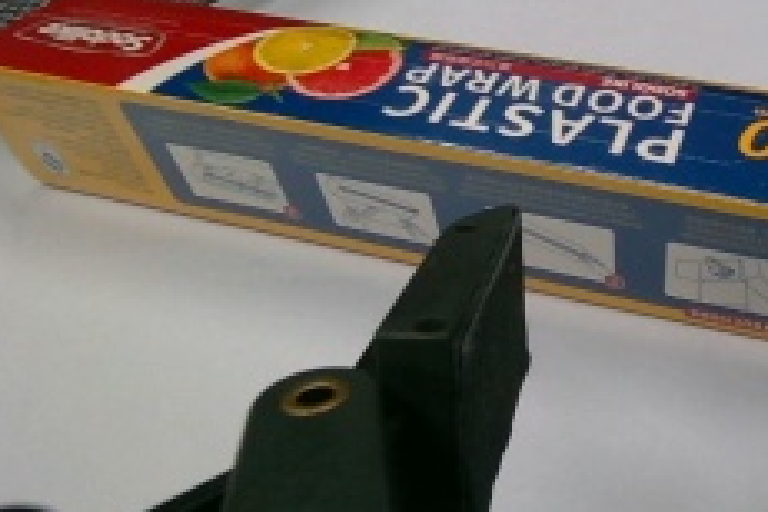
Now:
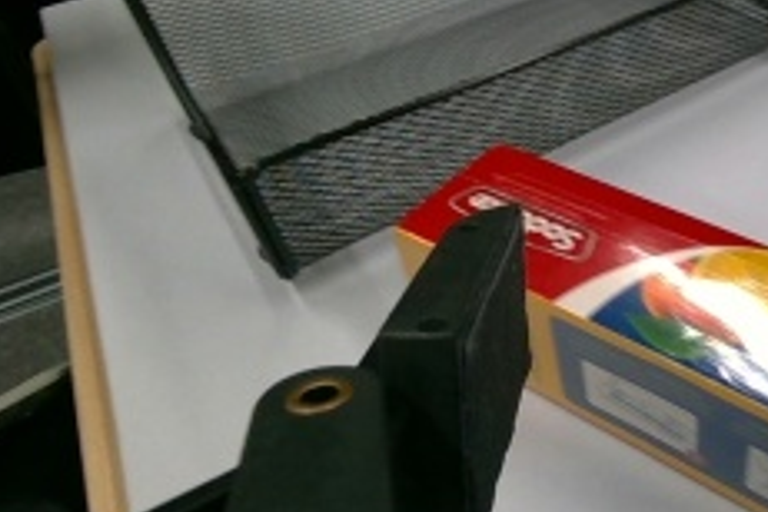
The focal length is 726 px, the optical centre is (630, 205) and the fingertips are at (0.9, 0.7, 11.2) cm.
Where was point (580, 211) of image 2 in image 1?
[152, 22]
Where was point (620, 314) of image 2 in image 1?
[181, 84]
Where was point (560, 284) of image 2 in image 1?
[122, 73]
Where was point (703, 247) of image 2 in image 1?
[272, 30]
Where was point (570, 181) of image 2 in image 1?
[148, 4]
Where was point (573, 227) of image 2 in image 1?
[144, 34]
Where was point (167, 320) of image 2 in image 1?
out of view
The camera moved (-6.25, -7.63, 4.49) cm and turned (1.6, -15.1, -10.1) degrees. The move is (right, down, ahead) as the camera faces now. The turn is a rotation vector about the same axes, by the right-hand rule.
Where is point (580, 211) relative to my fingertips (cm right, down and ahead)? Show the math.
Match in image 1: (152, 22)
Lens distortion: small
With the camera's turn undone = (152, 22) rotated by (-1.6, 15.1, 10.1) degrees = (423, 8)
Shift in y = 8 − 211 = -203 px
Pixels from centre = 8 − 205 = -197 px
Depth = (focal length × move down − pixels from centre × move ahead) ÷ shift = (726 × (-7.63) − (-197) × 4.49) ÷ (-203) = (-5539.38 − (-884.53)) ÷ (-203) = -4654.85 ÷ (-203) = 22.9 cm
Right of the camera = (x − centre x) × depth ÷ focal length = (580 − 630) × 22.9 ÷ 726 = -1.6 cm
Down from the camera = (y − centre y) × depth ÷ focal length = (211 − 205) × 22.9 ÷ 726 = 0.2 cm
From the fingertips = (right, down, depth) − fingertips = (-1.6, 0.2, 22.9) − (0.9, 0.7, 11.2) = (-2.5, -0.5, 11.7) cm
Between the fingers? no
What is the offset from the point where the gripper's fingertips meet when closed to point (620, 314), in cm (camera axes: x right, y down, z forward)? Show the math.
Match in image 1: (181, 84)
Lens distortion: small
With the camera's turn undone = (181, 84) rotated by (-1.6, 15.1, 10.1) degrees = (436, 64)
Shift in y = 64 − 314 = -250 px
Pixels from centre = 64 − 205 = -141 px
Depth = (focal length × move down − pixels from centre × move ahead) ÷ shift = (726 × (-7.63) − (-141) × 4.49) ÷ (-250) = (-5539.38 − (-633.09)) ÷ (-250) = -4906.29 ÷ (-250) = 19.6 cm
Right of the camera = (x − centre x) × depth ÷ focal length = (620 − 630) × 19.6 ÷ 726 = -0.3 cm
Down from the camera = (y − centre y) × depth ÷ focal length = (314 − 205) × 19.6 ÷ 726 = 2.9 cm
From the fingertips = (right, down, depth) − fingertips = (-0.3, 2.9, 19.6) − (0.9, 0.7, 11.2) = (-1.2, 2.2, 8.4) cm
Between the fingers? no
